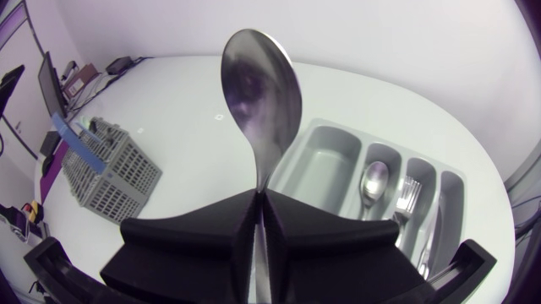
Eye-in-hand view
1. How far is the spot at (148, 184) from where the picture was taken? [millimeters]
310mm
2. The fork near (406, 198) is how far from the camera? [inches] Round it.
9in
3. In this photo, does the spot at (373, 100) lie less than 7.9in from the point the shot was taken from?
no
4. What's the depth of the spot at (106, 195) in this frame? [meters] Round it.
0.22m
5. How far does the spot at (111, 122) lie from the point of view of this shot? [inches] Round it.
20in
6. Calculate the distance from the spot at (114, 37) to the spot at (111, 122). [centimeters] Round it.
81cm
